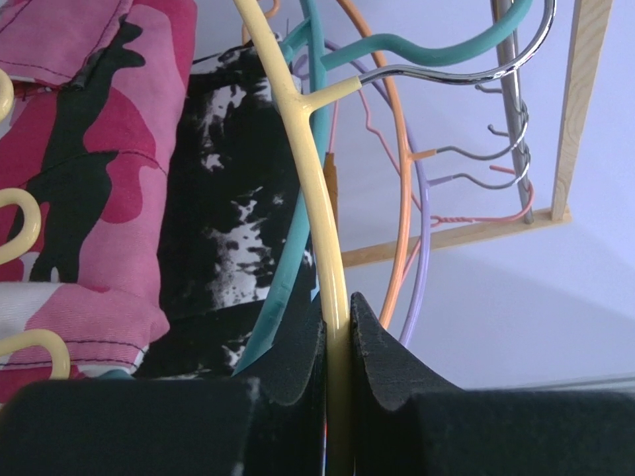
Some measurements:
Question: What's the 3D distance the spot at (616, 279) to the spot at (448, 215) (mm)?
Answer: Approximately 337 mm.

Question: What distance separates the spot at (448, 215) from the camera (mm)?
Answer: Approximately 700 mm.

Question: Looking at this photo, what's the depth of the spot at (221, 194) (mm)?
Answer: Approximately 303 mm.

Question: Could you estimate how far the spot at (619, 89) is from the camera (mm)?
Answer: Approximately 516 mm.

